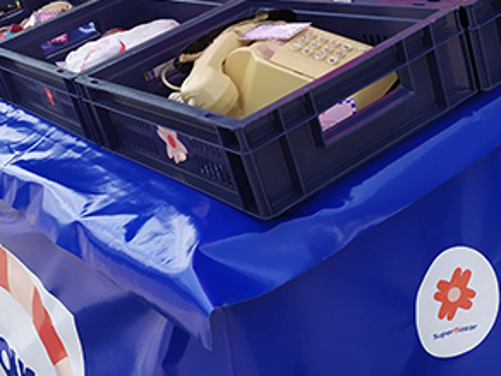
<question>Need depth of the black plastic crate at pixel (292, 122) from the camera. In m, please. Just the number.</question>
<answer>1.60</answer>
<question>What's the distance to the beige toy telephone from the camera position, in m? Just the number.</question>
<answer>1.79</answer>
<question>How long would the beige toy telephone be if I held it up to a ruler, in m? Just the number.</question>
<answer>0.29</answer>
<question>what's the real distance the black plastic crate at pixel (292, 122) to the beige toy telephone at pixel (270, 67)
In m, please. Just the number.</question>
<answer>0.20</answer>
